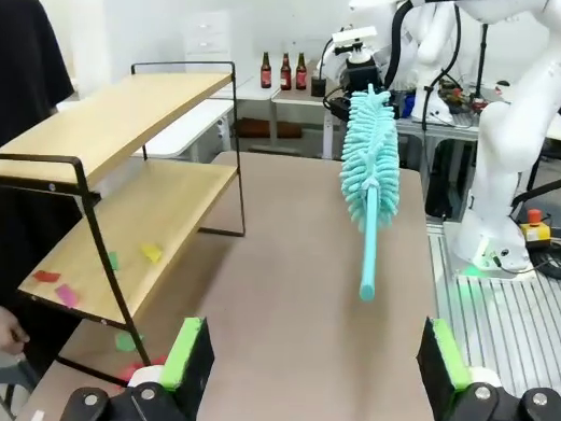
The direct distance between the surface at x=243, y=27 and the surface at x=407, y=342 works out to 2.13 m.
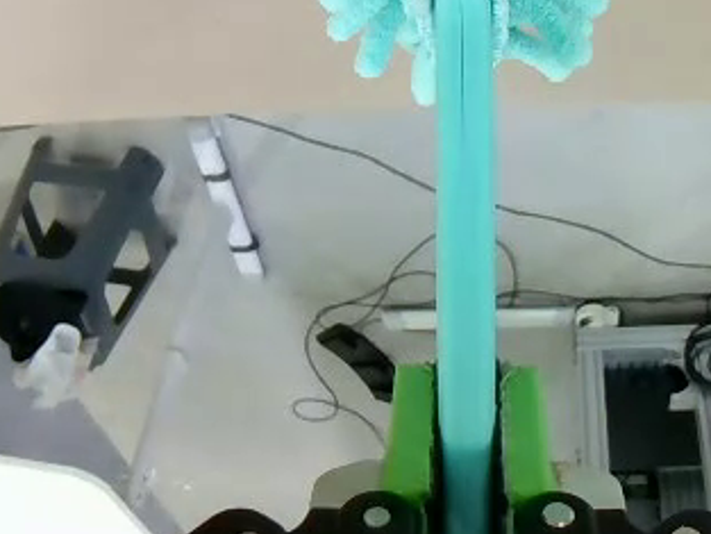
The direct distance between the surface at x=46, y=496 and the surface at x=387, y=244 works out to 1.00 m.
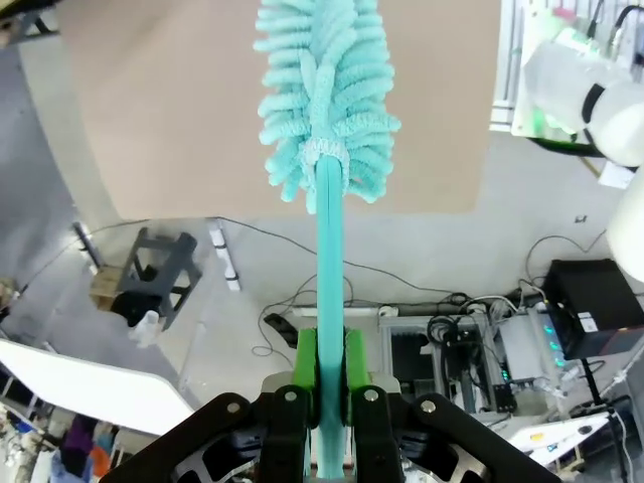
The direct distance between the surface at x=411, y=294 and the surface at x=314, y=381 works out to 1.86 m.
